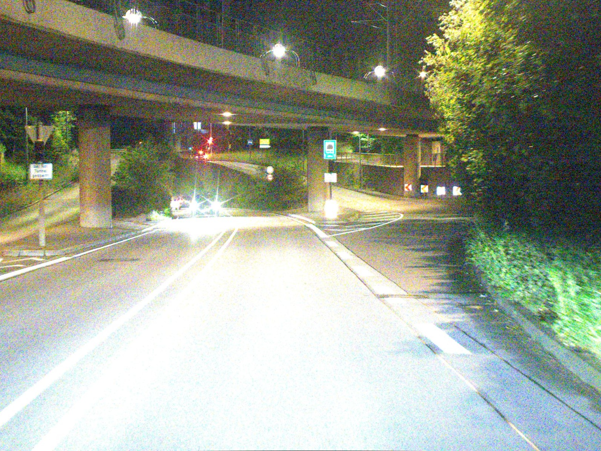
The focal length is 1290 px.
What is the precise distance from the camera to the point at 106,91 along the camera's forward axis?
144 ft

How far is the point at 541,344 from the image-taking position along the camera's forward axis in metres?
13.6

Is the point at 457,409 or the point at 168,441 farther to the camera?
the point at 457,409

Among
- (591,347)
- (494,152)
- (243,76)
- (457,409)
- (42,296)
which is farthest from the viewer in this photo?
(243,76)

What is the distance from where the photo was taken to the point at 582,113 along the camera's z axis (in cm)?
1266

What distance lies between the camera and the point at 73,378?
36.1ft

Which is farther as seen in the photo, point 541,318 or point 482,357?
point 541,318

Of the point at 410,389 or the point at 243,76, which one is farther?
the point at 243,76

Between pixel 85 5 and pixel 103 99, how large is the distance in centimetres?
1201

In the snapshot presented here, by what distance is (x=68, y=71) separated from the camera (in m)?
40.6

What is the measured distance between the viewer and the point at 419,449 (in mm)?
8057

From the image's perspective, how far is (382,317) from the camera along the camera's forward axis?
55.0 ft

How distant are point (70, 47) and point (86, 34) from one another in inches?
65.6

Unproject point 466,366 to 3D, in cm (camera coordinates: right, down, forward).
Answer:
(153, 129, 1184)

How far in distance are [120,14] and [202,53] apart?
23.8 ft

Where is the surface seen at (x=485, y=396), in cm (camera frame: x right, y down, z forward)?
(144, 132, 1003)

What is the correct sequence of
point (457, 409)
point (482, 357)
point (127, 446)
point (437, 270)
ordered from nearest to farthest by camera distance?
point (127, 446) → point (457, 409) → point (482, 357) → point (437, 270)

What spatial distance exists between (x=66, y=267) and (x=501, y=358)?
1642 cm

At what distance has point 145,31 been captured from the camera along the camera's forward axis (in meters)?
41.5

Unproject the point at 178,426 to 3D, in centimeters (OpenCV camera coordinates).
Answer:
(-83, 135, 874)

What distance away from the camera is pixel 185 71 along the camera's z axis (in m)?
47.8

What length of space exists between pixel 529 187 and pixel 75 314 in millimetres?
6691

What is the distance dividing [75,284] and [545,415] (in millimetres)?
14612
